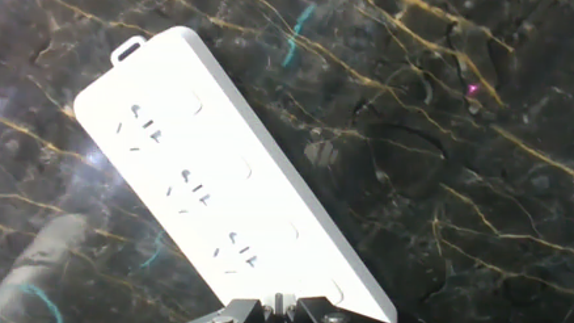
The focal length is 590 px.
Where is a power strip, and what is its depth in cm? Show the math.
Pixel: (168, 117)
Edges: (177, 243), (288, 162)
Size in the image = sqrt((288 - 177)^2 + (243 - 162)^2) = 137 px
Actual size: about 7.5 cm
Depth = focal length * actual size / size in the image = 590 * 7.5 / 137 = 32.3 cm
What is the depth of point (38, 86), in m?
0.34
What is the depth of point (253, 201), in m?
0.31
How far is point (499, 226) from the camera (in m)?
0.32
